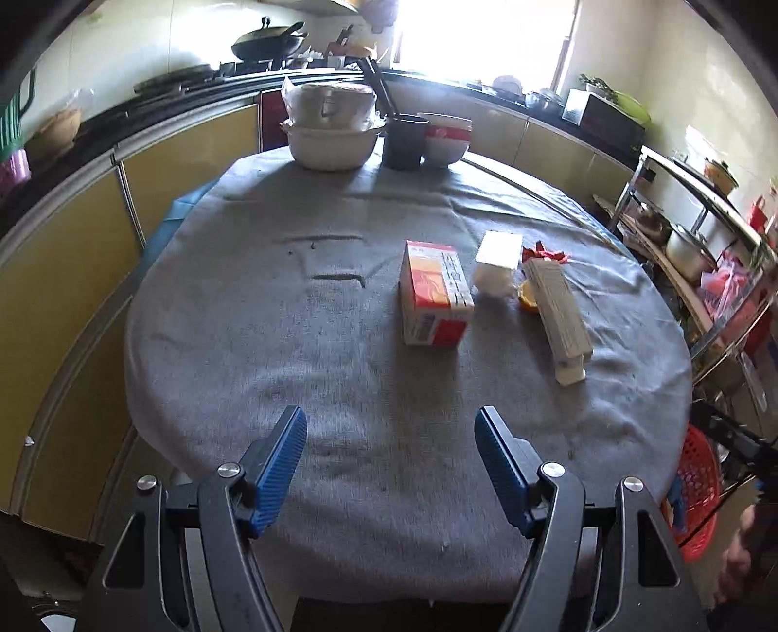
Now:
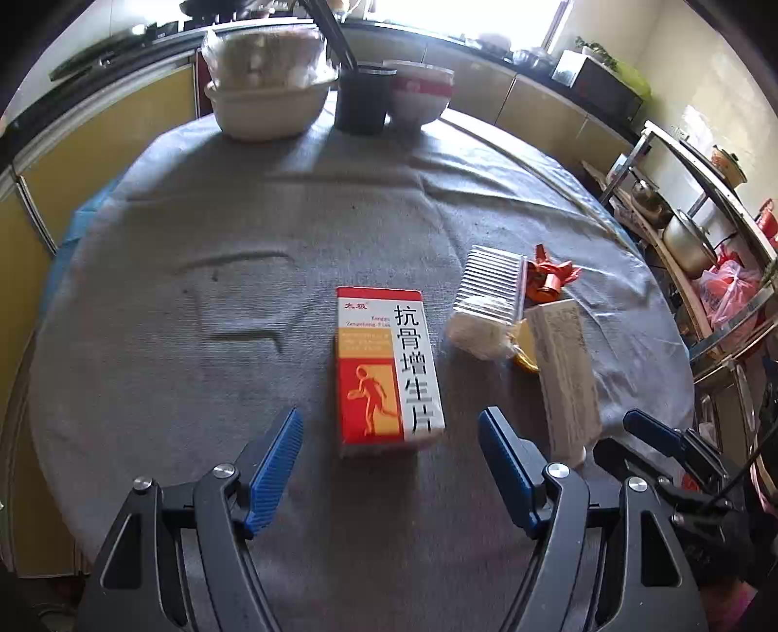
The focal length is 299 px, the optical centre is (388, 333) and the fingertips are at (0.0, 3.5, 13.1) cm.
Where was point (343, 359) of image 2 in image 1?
[411, 269]
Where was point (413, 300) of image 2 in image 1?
[450, 251]
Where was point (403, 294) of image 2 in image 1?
[444, 247]
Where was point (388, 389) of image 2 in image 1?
[440, 285]
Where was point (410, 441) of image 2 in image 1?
[454, 311]
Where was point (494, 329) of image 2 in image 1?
[504, 277]
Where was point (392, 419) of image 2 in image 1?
[443, 296]
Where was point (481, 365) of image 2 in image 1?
[497, 306]
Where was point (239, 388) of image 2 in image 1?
[335, 304]
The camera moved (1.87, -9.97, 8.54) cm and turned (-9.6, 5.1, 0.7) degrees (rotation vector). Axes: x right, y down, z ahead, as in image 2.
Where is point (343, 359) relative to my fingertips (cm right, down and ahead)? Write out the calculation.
Match in image 1: (411, 269)
Lens distortion: small
Corrected for the turn = (411, 269) rotated by (9.6, -5.1, -0.7) degrees = (384, 214)
Disparity in y = 214 - 359 = -145 px
Pixels from centre = 214 - 333 = -119 px
Depth = (focal length × move down - pixels from centre × move ahead) / disparity = (299 × (-9.97) - (-119) × 8.54) / (-145) = (-2981.03 - (-1016.26)) / (-145) = -1964.77 / (-145) = 13.6 cm
Right of the camera = (x - centre x) × depth / focal length = (343 - 388) × 13.6 / 299 = -2.0 cm
Down from the camera = (y - centre y) × depth / focal length = (359 - 333) × 13.6 / 299 = 1.2 cm
Offset = (right, down, depth) - fingertips = (-2.0, 1.2, 13.6) - (0.0, 3.5, 13.1) = (-2.0, -2.3, 0.5) cm
Is that point where the fingertips would close? no
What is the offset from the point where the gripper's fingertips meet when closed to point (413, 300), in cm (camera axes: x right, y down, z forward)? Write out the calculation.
Match in image 1: (450, 251)
Lens distortion: small
Corrected for the turn = (450, 251) rotated by (9.6, -5.1, -0.7) degrees = (424, 195)
Disparity in y = 195 - 300 = -105 px
Pixels from centre = 195 - 333 = -138 px
Depth = (focal length × move down - pixels from centre × move ahead) / disparity = (299 × (-9.97) - (-138) × 8.54) / (-105) = (-2981.03 - (-1178.52)) / (-105) = -1802.51 / (-105) = 17.2 cm
Right of the camera = (x - centre x) × depth / focal length = (413 - 388) × 17.2 / 299 = 1.4 cm
Down from the camera = (y - centre y) × depth / focal length = (300 - 333) × 17.2 / 299 = -1.9 cm
Offset = (right, down, depth) - fingertips = (1.4, -1.9, 17.2) - (0.0, 3.5, 13.1) = (1.4, -5.4, 4.1) cm
Is that point where the fingertips would close? no
